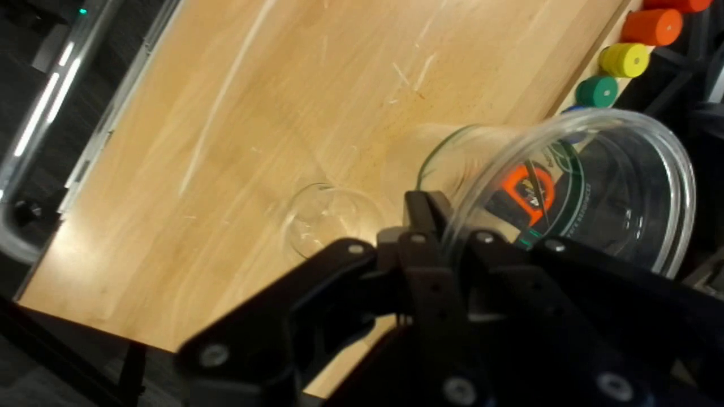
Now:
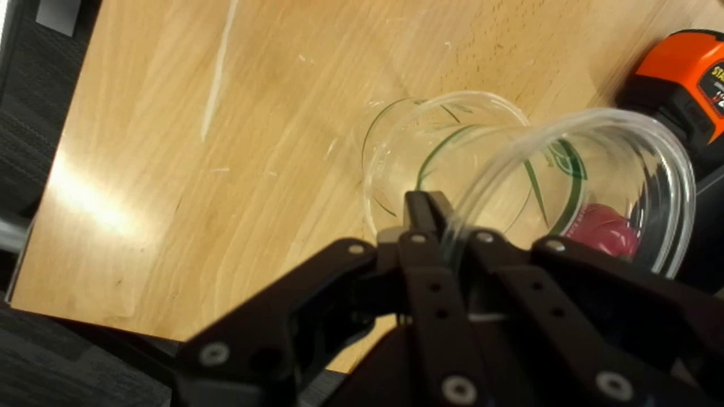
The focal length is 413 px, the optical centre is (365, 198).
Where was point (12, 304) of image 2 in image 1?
[21, 302]
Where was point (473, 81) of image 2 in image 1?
[371, 171]
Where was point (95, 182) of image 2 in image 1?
[99, 219]
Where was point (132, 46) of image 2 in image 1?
[141, 134]
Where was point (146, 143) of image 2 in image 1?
[140, 196]
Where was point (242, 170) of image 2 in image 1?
[205, 219]
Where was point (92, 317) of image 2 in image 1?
[77, 319]
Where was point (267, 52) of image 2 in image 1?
[231, 144]
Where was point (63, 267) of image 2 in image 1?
[63, 278]
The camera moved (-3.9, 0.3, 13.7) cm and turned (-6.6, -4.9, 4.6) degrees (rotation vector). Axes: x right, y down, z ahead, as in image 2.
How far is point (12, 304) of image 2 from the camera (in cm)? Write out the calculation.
In image 1: (21, 302)
Lens distortion: small
With the camera's turn undone = (21, 302) rotated by (6.6, 4.9, -4.6) degrees = (91, 271)
Parallax in x = 91 - 12 = 79 px
Pixels from centre = 91 - 365 = -274 px
Depth = (focal length × move right - pixels from centre × move ahead) / parallax = (413 × (-3.9) - (-274) × 13.7) / 79 = (-1610.7 - (-3753.8)) / 79 = 2143.1 / 79 = 27.1 cm
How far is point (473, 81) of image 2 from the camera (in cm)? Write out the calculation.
In image 1: (371, 171)
Lens distortion: small
With the camera's turn undone = (371, 171) rotated by (6.6, 4.9, -4.6) degrees = (403, 121)
Parallax in x = 403 - 473 = -70 px
Pixels from centre = 403 - 365 = 38 px
Depth = (focal length × move right - pixels from centre × move ahead) / parallax = (413 × (-3.9) - 38 × 13.7) / (-70) = (-1610.7 - 520.6) / (-70) = -2131.3 / (-70) = 30.4 cm
